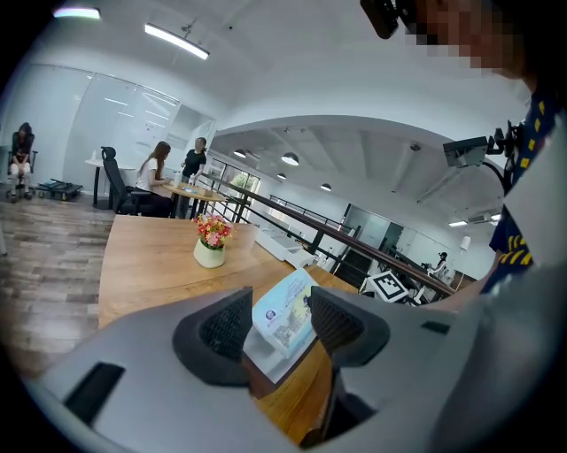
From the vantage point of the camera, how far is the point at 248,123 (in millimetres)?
2016

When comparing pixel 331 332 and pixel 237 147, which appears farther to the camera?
pixel 237 147

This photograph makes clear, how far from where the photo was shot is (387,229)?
515.5 centimetres

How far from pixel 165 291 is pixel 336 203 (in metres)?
6.696

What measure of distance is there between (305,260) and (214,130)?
3612 mm

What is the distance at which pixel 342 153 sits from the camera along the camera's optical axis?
4.252m

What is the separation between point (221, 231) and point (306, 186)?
6.926 m

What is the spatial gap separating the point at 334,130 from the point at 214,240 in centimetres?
430.5

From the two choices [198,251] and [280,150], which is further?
[280,150]

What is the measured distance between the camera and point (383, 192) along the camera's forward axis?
16.434 ft

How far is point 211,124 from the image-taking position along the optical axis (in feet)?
8.282

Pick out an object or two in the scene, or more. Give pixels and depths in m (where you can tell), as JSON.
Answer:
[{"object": "container", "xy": [263, 362]}, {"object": "packet", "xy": [285, 312], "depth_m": 0.192}]

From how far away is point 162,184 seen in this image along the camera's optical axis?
1.297m

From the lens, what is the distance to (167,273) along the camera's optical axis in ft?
1.089

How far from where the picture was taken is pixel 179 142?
2.750 m

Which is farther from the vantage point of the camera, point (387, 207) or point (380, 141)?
point (387, 207)

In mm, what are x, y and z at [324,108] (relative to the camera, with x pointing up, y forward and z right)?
(1342, 1218, 484)

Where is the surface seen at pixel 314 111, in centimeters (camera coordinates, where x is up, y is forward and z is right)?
(133.9, 128.9, 38.3)
